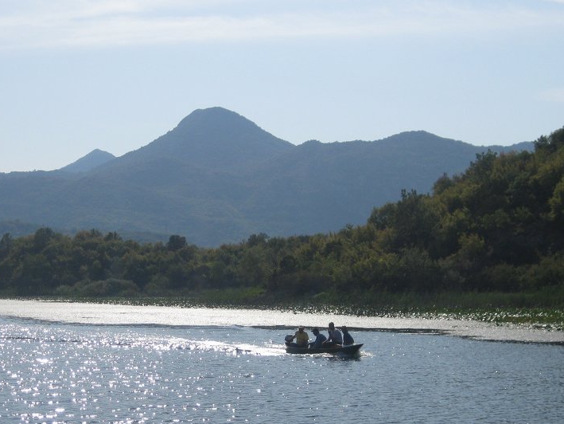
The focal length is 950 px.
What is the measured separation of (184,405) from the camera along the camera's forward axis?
3668cm

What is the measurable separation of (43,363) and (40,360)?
4.51 ft

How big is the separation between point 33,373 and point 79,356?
834 cm

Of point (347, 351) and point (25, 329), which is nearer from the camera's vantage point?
point (347, 351)

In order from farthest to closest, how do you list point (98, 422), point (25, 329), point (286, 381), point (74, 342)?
point (25, 329) > point (74, 342) > point (286, 381) > point (98, 422)

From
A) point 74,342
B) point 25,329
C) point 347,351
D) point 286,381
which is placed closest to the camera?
point 286,381

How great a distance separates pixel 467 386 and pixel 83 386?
16722 millimetres

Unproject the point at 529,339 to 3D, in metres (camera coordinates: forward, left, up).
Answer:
(60.65, -15.51, -7.97)

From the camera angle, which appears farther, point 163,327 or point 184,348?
point 163,327

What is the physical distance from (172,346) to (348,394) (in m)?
23.3

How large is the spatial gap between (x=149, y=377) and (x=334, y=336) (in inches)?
554

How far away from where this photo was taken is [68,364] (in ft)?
167

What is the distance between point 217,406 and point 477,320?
44.0m

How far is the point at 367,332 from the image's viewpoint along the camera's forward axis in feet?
228

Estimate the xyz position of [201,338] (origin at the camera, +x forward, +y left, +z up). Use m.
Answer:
(65.56, 5.54, -8.69)

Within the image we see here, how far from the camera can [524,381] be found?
139 ft

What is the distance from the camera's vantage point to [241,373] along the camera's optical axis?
4670 cm

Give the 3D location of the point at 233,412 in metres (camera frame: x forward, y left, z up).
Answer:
(34.82, 1.78, -7.31)

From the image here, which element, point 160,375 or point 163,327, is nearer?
point 160,375

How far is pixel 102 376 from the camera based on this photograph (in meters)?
45.5

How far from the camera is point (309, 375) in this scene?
46348 mm

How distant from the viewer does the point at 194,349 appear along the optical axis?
58903 millimetres

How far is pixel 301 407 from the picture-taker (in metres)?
36.1
